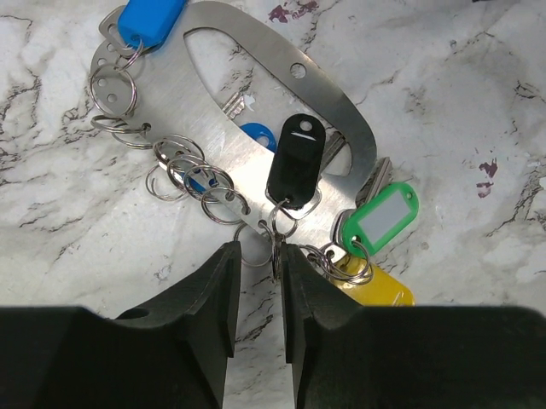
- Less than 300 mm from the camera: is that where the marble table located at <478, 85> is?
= yes
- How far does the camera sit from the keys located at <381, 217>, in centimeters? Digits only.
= 16.4
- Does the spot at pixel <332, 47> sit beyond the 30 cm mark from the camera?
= no
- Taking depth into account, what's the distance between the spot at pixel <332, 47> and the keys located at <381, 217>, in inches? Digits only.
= 3.5
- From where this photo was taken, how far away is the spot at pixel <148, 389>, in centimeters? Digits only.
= 5.1
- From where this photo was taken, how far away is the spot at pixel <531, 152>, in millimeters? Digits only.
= 178
